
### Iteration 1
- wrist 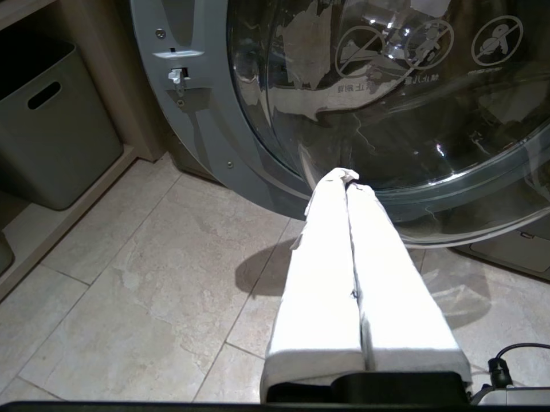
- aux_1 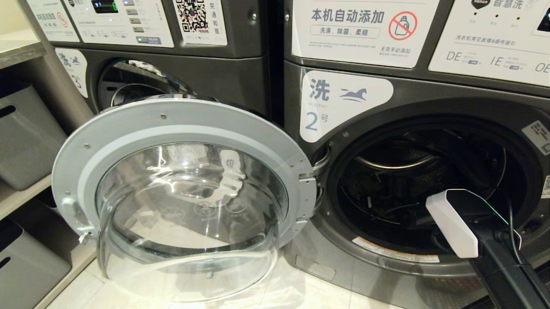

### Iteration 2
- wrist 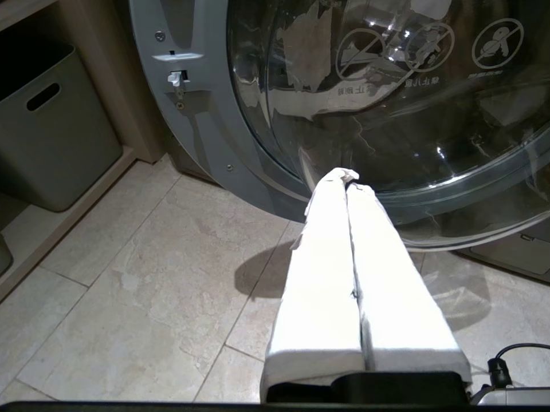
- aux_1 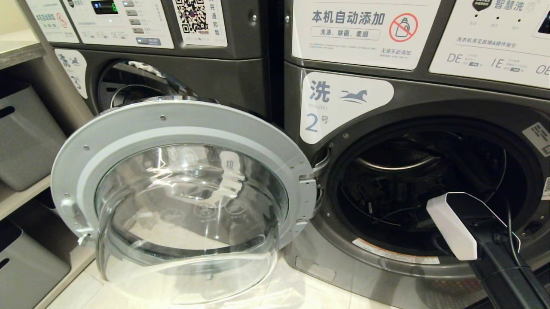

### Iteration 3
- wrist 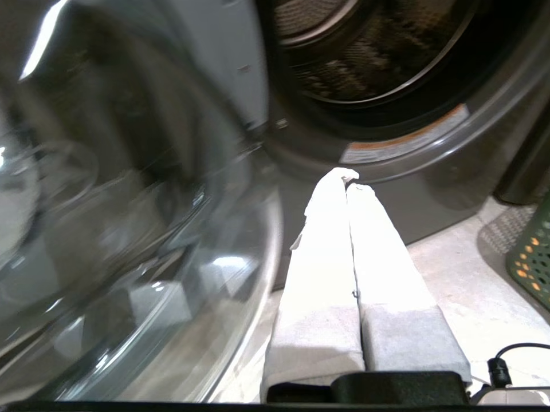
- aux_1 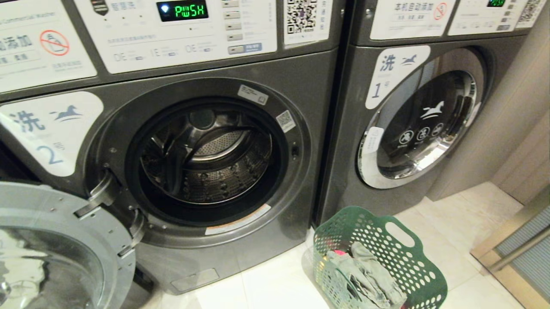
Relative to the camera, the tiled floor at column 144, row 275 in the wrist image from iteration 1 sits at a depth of 906mm.
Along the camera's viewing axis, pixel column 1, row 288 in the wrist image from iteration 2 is 876mm out.
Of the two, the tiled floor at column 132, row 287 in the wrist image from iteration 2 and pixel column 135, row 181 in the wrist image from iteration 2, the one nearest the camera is the tiled floor at column 132, row 287 in the wrist image from iteration 2.
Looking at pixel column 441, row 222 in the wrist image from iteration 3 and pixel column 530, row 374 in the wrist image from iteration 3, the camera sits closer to pixel column 530, row 374 in the wrist image from iteration 3.
